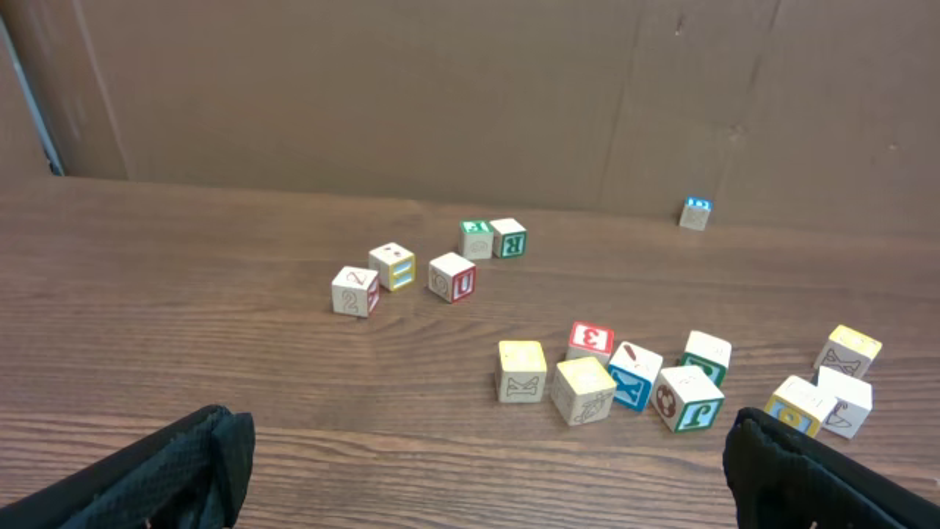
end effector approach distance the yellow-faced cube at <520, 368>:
18 cm
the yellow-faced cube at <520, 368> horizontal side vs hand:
Right
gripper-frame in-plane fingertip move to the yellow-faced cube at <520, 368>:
Right: 3 cm, down: 13 cm
